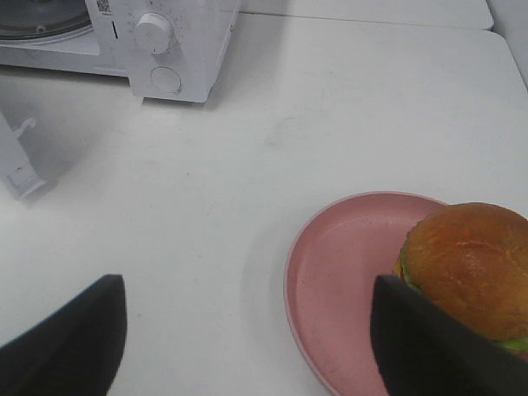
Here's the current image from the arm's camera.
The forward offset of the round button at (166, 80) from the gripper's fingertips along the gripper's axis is 0.42 meters.
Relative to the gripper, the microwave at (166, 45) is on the left.
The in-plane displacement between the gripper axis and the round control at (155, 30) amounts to 0.09 meters left and 0.07 meters up.
